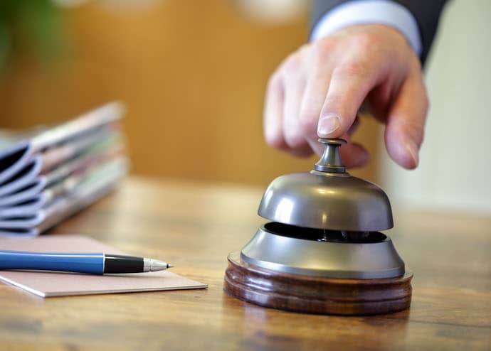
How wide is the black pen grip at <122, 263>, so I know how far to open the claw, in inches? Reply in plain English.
The black pen grip at <122, 263>: about 0.4 inches.

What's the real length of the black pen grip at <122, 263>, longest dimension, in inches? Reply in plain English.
That's around 1.0 inches.

